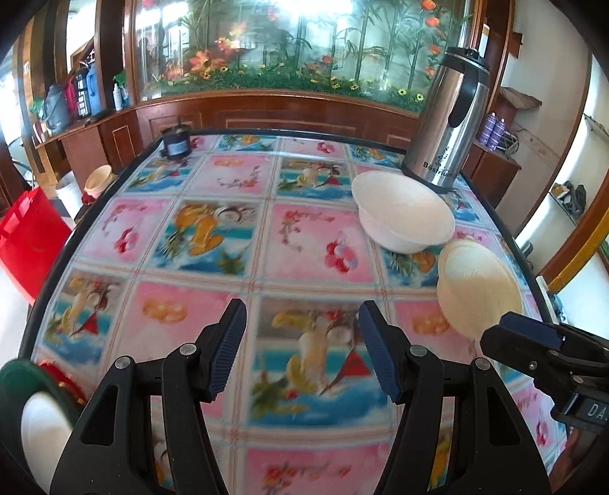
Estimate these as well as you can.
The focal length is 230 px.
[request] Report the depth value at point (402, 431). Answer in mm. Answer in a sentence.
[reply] It's about 44 mm away.
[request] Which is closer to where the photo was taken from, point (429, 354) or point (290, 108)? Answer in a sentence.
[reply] Point (429, 354) is closer to the camera.
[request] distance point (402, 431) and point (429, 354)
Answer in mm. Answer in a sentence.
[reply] The distance is about 35 mm.
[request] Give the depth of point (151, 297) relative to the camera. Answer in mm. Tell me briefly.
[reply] 213 mm from the camera.
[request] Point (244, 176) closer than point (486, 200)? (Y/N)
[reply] Y.
